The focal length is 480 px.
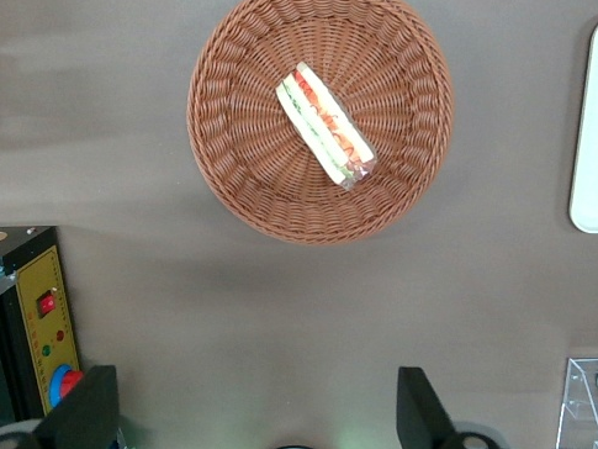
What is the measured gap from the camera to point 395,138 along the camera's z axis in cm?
57.5

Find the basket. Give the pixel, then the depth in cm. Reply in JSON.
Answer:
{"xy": [233, 154], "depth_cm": 58.0}

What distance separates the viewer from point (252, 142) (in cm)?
58.1

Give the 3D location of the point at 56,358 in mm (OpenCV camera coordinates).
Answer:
(-313, 172, 612)

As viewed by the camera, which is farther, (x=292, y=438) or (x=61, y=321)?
(x=292, y=438)

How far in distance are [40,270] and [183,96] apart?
0.275 metres

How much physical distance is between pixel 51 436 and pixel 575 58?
63.4 cm

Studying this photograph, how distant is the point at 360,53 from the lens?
54.5 cm

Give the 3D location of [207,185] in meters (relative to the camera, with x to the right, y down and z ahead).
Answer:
(-0.117, -0.050, 0.611)

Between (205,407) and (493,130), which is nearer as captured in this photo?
(493,130)

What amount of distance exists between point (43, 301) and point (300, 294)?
0.323 metres

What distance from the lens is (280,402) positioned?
2.317ft

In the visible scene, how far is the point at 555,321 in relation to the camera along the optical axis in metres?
0.658

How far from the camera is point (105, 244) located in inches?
25.09

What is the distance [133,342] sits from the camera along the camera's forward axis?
0.681 metres

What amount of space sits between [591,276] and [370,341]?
1.007 feet

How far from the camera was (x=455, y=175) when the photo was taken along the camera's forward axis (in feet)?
1.970

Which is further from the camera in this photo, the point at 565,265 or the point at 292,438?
the point at 292,438
